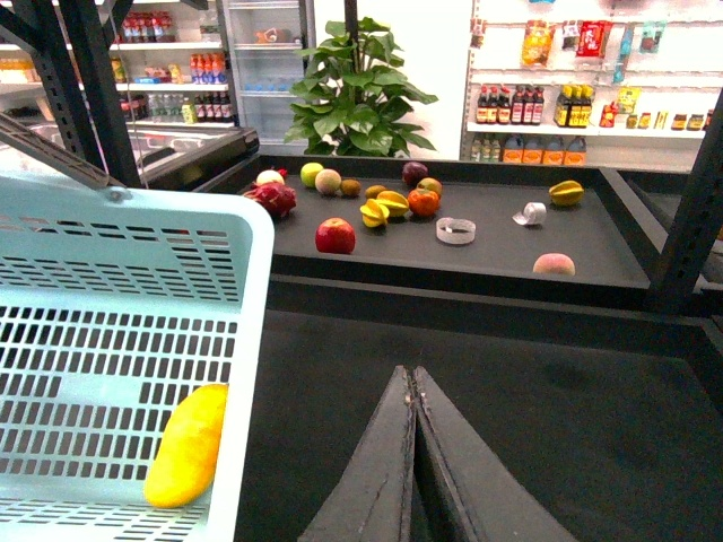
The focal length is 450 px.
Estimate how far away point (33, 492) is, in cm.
44.8
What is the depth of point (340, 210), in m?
1.284
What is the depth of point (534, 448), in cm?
59.2
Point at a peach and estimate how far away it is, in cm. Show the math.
Location: (552, 264)
Edge pixels: (535, 263), (574, 265)
Size in the image = sqrt((574 - 535)^2 + (265 - 263)^2) = 39 px
Physical size ≈ 7.5 cm
Depth = focal length * physical size / size in the image = 450 * 7.5 / 39 = 86.5 cm
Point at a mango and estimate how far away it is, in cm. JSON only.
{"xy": [186, 445], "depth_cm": 43.0}
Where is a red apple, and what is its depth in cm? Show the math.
Location: (337, 235)
Edge pixels: (316, 234), (355, 236)
Size in the image = sqrt((355 - 316)^2 + (236 - 234)^2) = 39 px
Physical size ≈ 9.1 cm
Depth = focal length * physical size / size in the image = 450 * 9.1 / 39 = 105.0 cm
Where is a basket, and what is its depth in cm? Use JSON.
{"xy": [112, 213], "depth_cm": 37.3}
